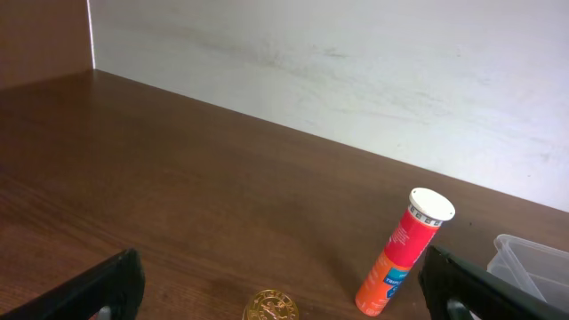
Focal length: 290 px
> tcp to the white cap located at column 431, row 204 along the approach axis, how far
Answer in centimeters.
Projected onto the approach axis, the distance from the fingertips to the white cap located at column 431, row 204 comes to 10.7 cm.
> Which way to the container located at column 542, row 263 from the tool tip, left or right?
To grasp the container located at column 542, row 263, the jaws have to slide right.
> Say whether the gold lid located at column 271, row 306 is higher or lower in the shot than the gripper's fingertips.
In the shot, the gold lid located at column 271, row 306 appears lower than the gripper's fingertips.
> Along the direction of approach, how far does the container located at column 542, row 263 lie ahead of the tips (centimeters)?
The forward distance from the fingertips along the tool axis to the container located at column 542, row 263 is 13.3 cm.
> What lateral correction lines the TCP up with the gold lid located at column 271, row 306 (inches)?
Measured left/right from the fingertips, the gold lid located at column 271, row 306 sits 0.5 in to the left.
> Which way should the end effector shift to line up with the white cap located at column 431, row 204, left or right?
To grasp the white cap located at column 431, row 204, the jaws have to slide right.
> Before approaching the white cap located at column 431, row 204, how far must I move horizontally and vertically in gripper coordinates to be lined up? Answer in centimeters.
In the gripper's frame, pointing the fingers straight at the white cap located at column 431, row 204 calls for a shift of 10.9 cm to the right and 5.1 cm down.
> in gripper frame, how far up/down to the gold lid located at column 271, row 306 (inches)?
In the gripper's frame, the vertical correction needed to align with the gold lid located at column 271, row 306 is 6.3 in down.
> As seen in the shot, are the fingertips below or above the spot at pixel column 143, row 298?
The fingertips appear above the spot at pixel column 143, row 298 in the shot.
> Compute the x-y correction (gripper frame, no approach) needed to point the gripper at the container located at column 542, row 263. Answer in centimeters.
Aligning the claw with the container located at column 542, row 263 in the gripper's own frame takes 24.8 cm to the right and 13.8 cm down.
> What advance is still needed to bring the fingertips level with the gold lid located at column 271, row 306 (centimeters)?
Along the tool axis, the gold lid located at column 271, row 306 sits beyond the tool tip by 10.5 cm.
